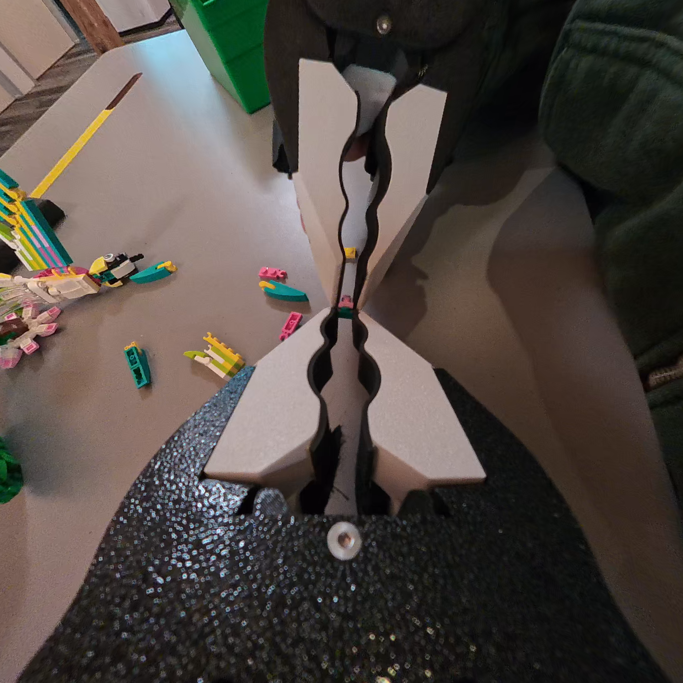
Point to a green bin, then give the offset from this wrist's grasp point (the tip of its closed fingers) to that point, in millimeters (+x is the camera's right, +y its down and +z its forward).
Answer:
(236, 48), offset (-108, -287, 143)

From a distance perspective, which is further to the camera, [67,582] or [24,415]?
[24,415]

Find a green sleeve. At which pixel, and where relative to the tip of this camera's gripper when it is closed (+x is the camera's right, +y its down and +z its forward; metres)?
(620, 111), offset (0.111, -0.077, -0.038)

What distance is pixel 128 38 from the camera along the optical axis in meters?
3.15

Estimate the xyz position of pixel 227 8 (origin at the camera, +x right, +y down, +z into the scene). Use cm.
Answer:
(-10.7, -31.3, 26.9)

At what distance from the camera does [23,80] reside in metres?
2.93

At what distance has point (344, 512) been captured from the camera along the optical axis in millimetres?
144

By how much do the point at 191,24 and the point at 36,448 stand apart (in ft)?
1.48

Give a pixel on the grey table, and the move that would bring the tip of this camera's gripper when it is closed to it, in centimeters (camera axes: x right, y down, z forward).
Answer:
(185,185), offset (-16.9, -15.4, 15.8)

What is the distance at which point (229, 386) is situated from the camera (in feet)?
0.29

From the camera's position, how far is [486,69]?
17.3 centimetres

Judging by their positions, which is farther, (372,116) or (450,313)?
(450,313)

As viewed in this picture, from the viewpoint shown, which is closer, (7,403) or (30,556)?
(30,556)

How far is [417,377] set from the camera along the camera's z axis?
3.61 inches

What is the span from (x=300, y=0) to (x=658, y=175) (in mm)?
152

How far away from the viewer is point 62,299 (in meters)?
0.25

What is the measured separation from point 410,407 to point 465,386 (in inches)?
3.63

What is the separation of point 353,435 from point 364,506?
0.03 m

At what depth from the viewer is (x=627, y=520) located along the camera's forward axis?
12.1 centimetres

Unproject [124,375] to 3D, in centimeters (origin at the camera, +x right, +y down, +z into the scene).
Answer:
(-16.0, 2.5, 21.1)
